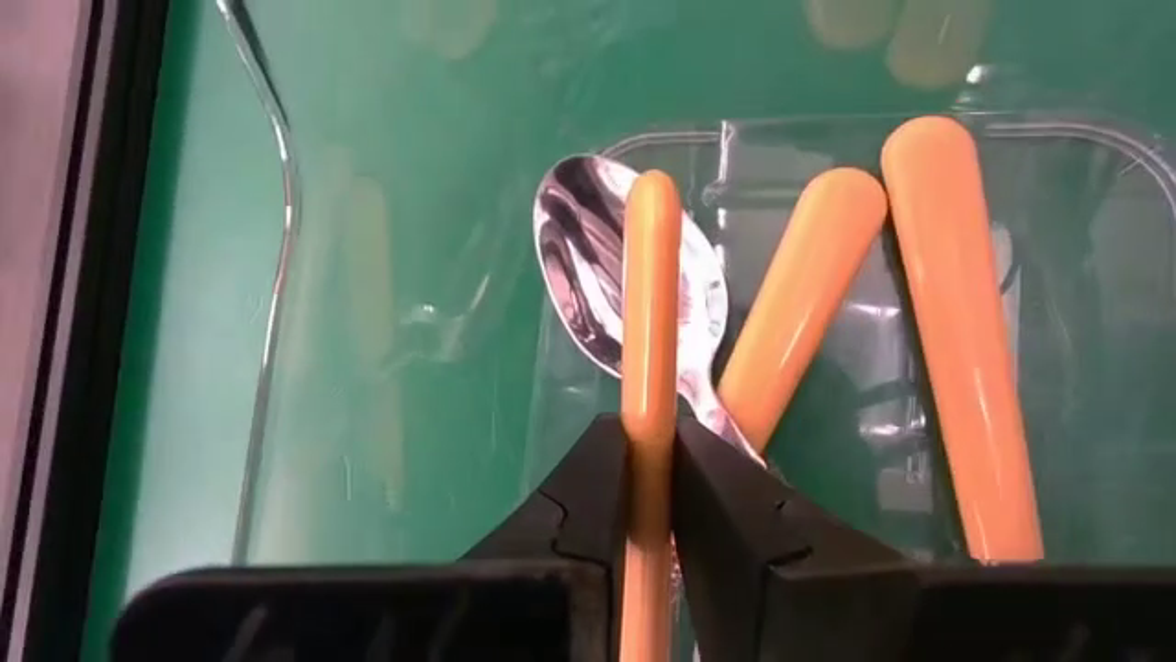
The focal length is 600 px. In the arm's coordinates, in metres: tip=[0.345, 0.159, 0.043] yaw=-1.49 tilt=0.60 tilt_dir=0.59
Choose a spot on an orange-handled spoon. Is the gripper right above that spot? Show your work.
Orange-handled spoon: at (651, 208)
Where the gripper would land: (690, 439)
Gap right in the picture: about 0.007 m, after correcting for the viewing angle (in raw pixels, the point is left of the landing spot)
Gap up in the picture: about 0.036 m
Picture right, in the arm's axes = (cos(yaw), sin(yaw)) = (cos(-1.49), sin(-1.49)) = (0.081, -0.997)
Picture up, in the arm's axes = (-sin(yaw), cos(yaw)) = (0.997, 0.081)
Move = gap right * picture right + gap up * picture up = 0.007 * (0.081, -0.997) + 0.036 * (0.997, 0.081) = (0.036, -0.004) m
New position = tip + move = (0.345, 0.159) + (0.036, -0.004) = (0.381, 0.155) m
Distance to move = sqrt(0.036^2 + (-0.004)^2) = 0.036 m
Lined up (within 0.02 m)? 0.036 >= 0.02, so no
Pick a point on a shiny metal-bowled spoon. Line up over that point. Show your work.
Shiny metal-bowled spoon: at (585, 184)
Where the gripper would land: (690, 439)
Gap right in the picture: about -0.019 m
Gap up in the picture: about 0.061 m
Picture right, in the arm's axes = (cos(yaw), sin(yaw)) = (cos(-1.49), sin(-1.49)) = (0.081, -0.997)
Picture up, in the arm's axes = (-sin(yaw), cos(yaw)) = (0.997, 0.081)
Move = gap right * picture right + gap up * picture up = -0.019 * (0.081, -0.997) + 0.061 * (0.997, 0.081) = (0.059, 0.024) m
New position = tip + move = (0.345, 0.159) + (0.059, 0.024) = (0.404, 0.183) m
Distance to move = sqrt(0.059^2 + 0.024^2) = 0.064 m
Already lined up (within 0.02 m)? 0.064 >= 0.02, so no
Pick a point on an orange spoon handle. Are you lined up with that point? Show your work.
Orange spoon handle: at (928, 153)
Where the gripper would land: (690, 439)
Gap right in the picture: about 0.057 m
Gap up in the picture: about 0.061 m
Picture right, in the arm's axes = (cos(yaw), sin(yaw)) = (cos(-1.49), sin(-1.49)) = (0.081, -0.997)
Picture up, in the arm's axes = (-sin(yaw), cos(yaw)) = (0.997, 0.081)
Move = gap right * picture right + gap up * picture up = 0.057 * (0.081, -0.997) + 0.061 * (0.997, 0.081) = (0.065, -0.052) m
New position = tip + move = (0.345, 0.159) + (0.065, -0.052) = (0.410, 0.107) m
Distance to move = sqrt(0.065^2 + (-0.052)^2) = 0.083 m
Lined up (within 0.02 m)? 0.083 >= 0.02, so no
